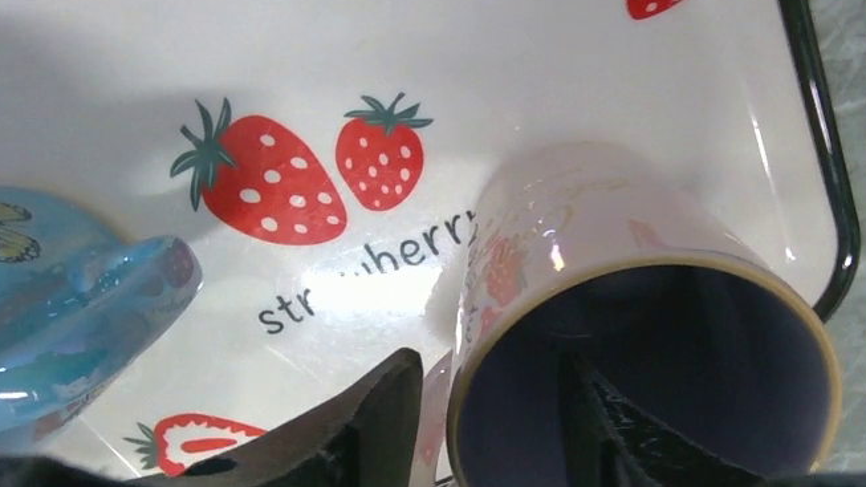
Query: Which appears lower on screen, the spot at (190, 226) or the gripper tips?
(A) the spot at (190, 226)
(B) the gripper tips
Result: B
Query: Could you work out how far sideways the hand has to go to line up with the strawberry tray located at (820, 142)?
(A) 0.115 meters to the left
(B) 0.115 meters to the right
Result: B
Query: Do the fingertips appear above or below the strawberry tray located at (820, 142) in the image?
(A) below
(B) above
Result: A
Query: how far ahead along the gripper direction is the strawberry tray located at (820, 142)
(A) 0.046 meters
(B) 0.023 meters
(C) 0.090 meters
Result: C
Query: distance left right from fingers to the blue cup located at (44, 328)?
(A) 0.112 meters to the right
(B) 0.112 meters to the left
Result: B
